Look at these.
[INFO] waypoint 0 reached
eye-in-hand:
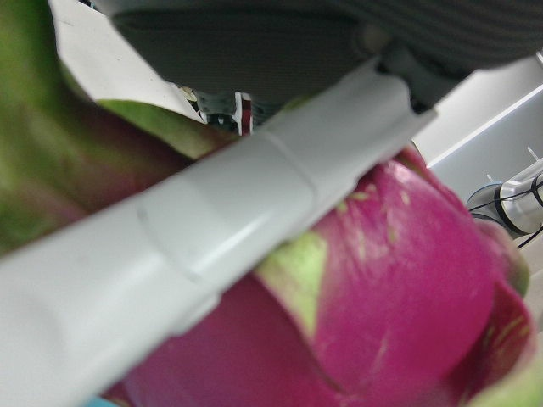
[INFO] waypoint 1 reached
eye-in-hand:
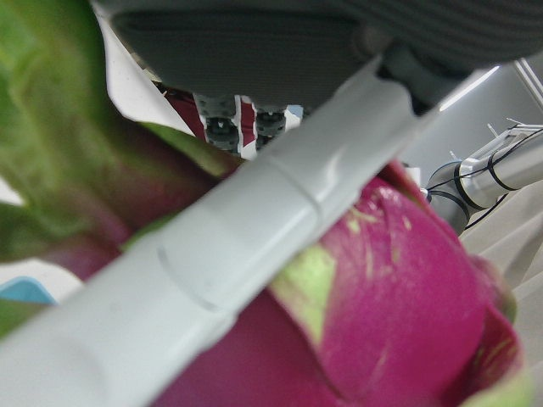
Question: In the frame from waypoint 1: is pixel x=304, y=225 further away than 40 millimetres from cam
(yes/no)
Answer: Yes.

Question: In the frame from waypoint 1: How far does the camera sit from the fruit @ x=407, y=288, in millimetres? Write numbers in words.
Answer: Ninety-five millimetres.

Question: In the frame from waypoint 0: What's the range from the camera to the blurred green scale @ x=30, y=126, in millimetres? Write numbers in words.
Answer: Eighty millimetres.

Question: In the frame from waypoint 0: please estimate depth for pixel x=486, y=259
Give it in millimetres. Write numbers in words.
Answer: Ninety-nine millimetres.

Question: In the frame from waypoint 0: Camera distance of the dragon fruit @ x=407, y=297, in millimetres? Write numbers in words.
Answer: Eighty-eight millimetres.

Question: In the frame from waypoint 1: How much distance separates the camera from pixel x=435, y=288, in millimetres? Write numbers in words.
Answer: Ninety-nine millimetres.

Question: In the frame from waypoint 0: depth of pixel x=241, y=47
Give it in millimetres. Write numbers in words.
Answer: Ninety millimetres.

